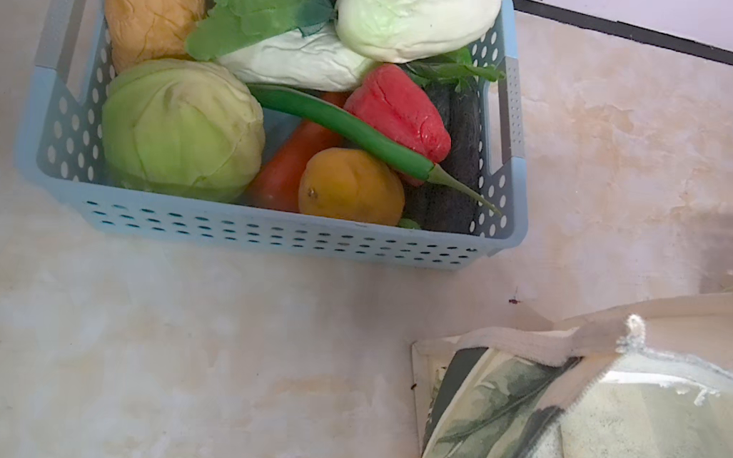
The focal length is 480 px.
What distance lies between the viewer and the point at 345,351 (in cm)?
34.5

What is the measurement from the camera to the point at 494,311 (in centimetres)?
38.1

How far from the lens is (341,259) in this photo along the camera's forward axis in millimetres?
369

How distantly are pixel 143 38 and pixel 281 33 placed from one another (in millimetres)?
89

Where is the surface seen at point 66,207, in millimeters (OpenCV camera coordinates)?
(-199, -11, 344)

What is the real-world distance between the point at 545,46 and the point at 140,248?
1.366 feet

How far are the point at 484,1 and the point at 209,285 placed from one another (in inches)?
10.62

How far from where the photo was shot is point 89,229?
34.2cm

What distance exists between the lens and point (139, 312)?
32.9 cm

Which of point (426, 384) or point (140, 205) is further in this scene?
point (426, 384)

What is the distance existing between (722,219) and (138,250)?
54.2cm

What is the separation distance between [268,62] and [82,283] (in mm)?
187

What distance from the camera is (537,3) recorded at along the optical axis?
21.29 inches

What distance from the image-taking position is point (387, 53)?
0.339 meters

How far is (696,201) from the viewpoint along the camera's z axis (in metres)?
0.470

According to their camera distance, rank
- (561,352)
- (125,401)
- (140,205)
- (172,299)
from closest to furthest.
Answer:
(561,352) < (140,205) < (125,401) < (172,299)

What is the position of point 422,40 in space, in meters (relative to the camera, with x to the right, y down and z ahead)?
(0.041, -0.118, 0.336)

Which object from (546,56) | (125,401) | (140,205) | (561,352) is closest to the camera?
(561,352)

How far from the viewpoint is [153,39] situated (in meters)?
0.337

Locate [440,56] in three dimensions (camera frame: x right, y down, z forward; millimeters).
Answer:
(57, -119, 367)

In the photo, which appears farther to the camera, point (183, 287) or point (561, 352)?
point (183, 287)

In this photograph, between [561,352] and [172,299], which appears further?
[172,299]

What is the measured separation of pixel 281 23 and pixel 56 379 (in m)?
0.248
